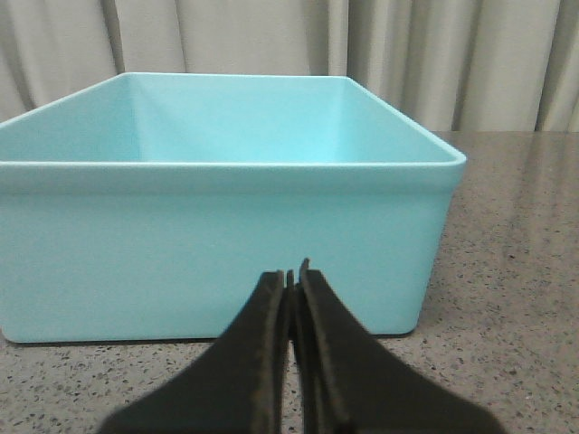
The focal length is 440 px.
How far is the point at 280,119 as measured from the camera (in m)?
0.49

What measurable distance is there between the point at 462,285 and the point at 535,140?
457mm

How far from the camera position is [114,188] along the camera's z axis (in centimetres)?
19.0

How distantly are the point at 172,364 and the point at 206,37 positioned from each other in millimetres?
533

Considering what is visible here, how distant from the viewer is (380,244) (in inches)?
8.30

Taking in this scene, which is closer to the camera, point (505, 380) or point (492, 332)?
point (505, 380)

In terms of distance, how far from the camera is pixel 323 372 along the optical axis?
0.07 m

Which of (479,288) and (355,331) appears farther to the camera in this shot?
(479,288)

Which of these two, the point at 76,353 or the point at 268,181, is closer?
the point at 268,181

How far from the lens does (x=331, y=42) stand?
0.65 meters

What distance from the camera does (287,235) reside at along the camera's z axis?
0.20 m

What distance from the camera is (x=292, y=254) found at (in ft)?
0.69

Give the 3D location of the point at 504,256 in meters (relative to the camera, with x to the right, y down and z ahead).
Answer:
(0.157, 0.044, 0.328)

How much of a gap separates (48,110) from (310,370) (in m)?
0.28

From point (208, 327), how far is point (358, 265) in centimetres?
8.3

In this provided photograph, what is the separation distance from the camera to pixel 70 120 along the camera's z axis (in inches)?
12.87

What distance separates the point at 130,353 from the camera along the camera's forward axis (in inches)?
8.86

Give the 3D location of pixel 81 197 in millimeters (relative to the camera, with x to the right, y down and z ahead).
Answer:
(-89, 0, 191)

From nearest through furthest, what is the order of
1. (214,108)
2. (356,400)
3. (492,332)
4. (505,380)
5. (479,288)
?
(356,400), (505,380), (492,332), (479,288), (214,108)

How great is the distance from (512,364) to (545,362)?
0.73 inches

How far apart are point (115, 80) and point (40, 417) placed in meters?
0.32

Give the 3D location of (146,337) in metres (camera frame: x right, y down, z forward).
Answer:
(-0.074, 0.072, 0.229)

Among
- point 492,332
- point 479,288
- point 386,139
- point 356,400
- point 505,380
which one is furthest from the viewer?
point 386,139
